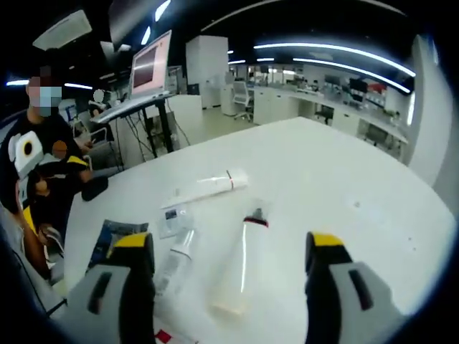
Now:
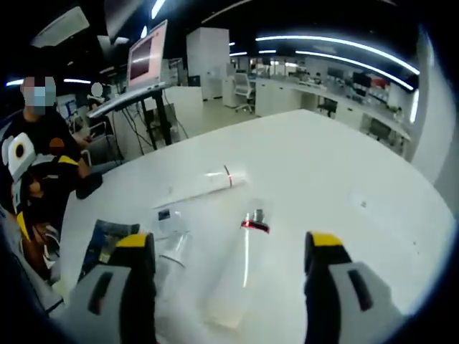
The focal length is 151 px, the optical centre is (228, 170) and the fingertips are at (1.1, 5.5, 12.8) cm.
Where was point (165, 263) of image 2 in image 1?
[174, 256]
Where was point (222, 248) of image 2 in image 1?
[226, 244]
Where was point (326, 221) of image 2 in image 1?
[324, 221]
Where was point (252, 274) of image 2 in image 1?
[254, 268]
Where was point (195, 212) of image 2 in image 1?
[200, 212]
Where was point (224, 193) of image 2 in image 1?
[226, 195]
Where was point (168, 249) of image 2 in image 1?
[177, 243]
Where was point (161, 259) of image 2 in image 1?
[171, 253]
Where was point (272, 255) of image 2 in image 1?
[272, 250]
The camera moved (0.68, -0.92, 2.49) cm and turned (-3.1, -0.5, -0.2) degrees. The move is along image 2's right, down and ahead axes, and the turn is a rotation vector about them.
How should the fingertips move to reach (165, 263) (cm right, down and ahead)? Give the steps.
Match in image 1: (174, 256)
Lens distortion: too large to triangulate
Estimated depth ≈ 15.2 cm
Right of the camera ≈ -8.0 cm
Down from the camera ≈ 11.8 cm
Offset = (right, down, depth) − fingertips = (-8.0, 11.8, 15.2) − (1.1, 5.5, 12.8) = (-9.1, 6.3, 2.4) cm
Between the fingers? no
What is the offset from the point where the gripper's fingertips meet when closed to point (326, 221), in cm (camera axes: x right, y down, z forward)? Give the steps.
Match in image 1: (324, 221)
Lens distortion: too large to triangulate
Estimated depth ≈ 20.4 cm
Right of the camera ≈ 16.5 cm
Down from the camera ≈ 8.6 cm
Offset = (right, down, depth) − fingertips = (16.5, 8.6, 20.4) − (1.1, 5.5, 12.8) = (15.4, 3.1, 7.6) cm
Between the fingers? no
